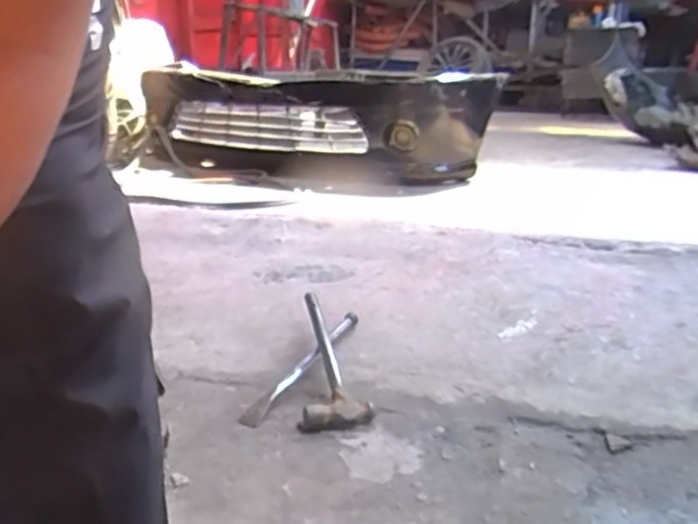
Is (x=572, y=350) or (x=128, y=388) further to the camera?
(x=572, y=350)

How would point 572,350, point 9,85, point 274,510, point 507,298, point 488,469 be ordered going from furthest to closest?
point 507,298
point 572,350
point 488,469
point 274,510
point 9,85

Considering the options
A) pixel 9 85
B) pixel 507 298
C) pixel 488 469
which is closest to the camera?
pixel 9 85

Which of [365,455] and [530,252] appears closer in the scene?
[365,455]

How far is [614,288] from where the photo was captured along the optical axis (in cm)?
146.1

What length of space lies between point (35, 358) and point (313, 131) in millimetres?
2093

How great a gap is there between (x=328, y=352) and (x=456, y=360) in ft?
0.81

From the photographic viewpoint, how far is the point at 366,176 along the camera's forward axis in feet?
7.58

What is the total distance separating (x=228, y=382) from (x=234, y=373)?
0.110 feet

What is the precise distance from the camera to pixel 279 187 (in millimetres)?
2374

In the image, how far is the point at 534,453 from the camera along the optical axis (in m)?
1.02

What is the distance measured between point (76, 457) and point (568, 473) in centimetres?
79.6

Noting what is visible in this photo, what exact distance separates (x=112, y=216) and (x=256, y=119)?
2140mm

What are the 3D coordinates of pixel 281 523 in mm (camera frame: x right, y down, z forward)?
(-89, 344, 875)

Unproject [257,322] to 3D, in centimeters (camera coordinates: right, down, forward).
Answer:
(-19.5, 13.0, 142.1)

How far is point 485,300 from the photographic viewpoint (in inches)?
56.76

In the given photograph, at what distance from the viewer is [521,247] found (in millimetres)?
1604

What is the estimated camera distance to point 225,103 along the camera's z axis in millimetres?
2461

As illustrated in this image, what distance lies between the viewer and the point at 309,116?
7.695 feet

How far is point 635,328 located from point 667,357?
0.297 feet

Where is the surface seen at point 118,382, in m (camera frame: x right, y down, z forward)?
(-0.137, 0.071, 0.394)

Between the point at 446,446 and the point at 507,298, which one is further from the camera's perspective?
the point at 507,298

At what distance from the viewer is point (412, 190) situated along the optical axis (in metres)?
2.31
